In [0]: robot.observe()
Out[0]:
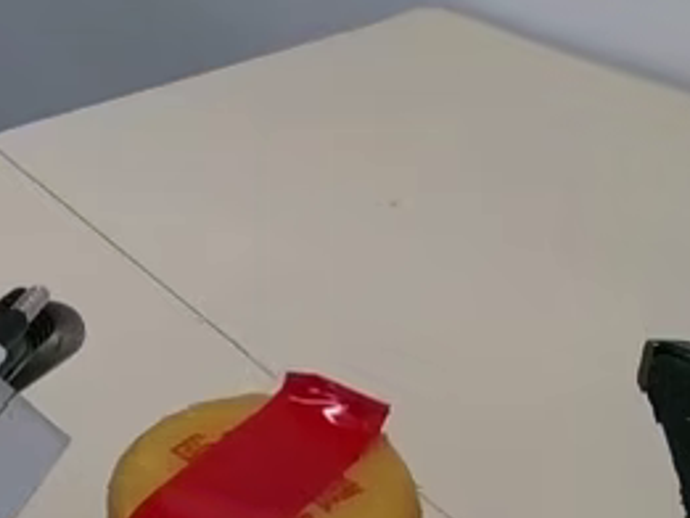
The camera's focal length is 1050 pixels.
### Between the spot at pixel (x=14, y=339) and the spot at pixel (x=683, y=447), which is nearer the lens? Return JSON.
{"answer": "spot at pixel (x=683, y=447)"}

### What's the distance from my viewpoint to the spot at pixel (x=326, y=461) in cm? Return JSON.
{"answer_cm": 9.0}

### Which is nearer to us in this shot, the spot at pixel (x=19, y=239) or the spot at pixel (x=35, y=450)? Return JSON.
{"answer": "spot at pixel (x=35, y=450)"}

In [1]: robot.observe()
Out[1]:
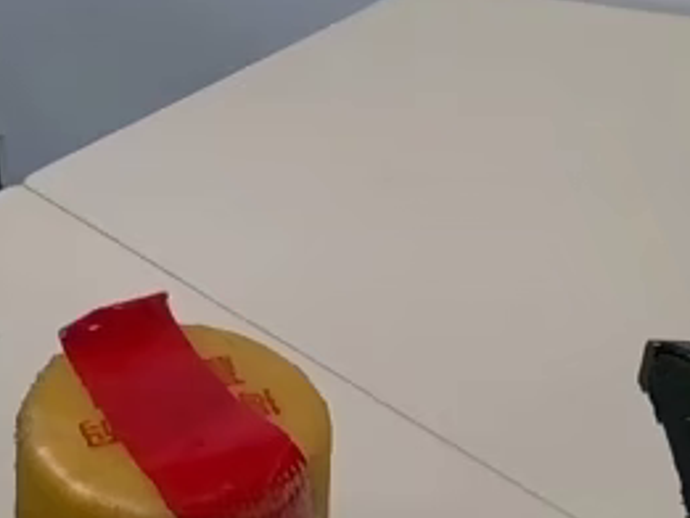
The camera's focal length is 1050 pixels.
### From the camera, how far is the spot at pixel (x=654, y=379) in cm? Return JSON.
{"answer_cm": 10.8}

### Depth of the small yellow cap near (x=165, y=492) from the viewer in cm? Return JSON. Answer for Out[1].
{"answer_cm": 8.3}

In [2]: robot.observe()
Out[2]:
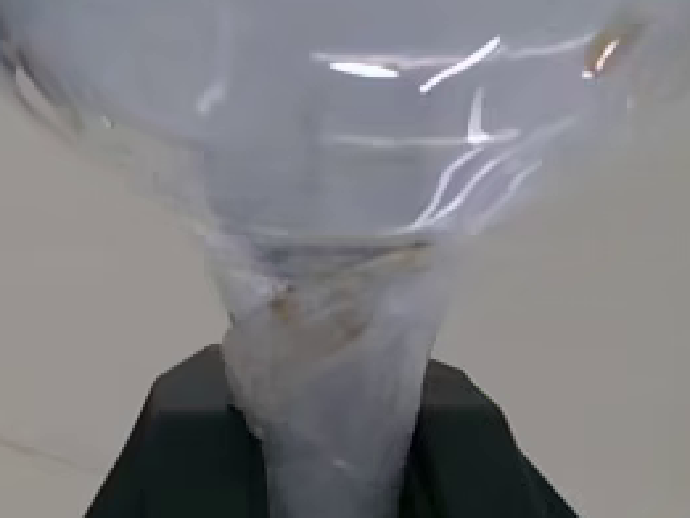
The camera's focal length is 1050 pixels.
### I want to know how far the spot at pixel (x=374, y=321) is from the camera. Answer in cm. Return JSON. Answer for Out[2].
{"answer_cm": 7.2}

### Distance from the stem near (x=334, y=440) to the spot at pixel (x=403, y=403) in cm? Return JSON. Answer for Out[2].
{"answer_cm": 0.6}

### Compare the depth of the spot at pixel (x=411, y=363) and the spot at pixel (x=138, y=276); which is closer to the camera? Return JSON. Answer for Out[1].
{"answer": "spot at pixel (x=411, y=363)"}

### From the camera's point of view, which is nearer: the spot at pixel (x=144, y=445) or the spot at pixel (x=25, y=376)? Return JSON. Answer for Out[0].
{"answer": "spot at pixel (x=144, y=445)"}

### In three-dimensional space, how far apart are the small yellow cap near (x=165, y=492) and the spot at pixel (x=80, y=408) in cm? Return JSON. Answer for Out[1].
{"answer_cm": 1.2}

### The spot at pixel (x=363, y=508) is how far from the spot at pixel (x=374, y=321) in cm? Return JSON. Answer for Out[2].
{"answer_cm": 1.4}

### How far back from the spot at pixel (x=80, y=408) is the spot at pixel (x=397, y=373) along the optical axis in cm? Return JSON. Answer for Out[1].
{"answer_cm": 37.5}

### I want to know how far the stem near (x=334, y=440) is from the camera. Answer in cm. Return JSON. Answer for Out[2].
{"answer_cm": 7.3}

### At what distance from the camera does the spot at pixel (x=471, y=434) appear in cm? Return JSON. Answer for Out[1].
{"answer_cm": 42.4}

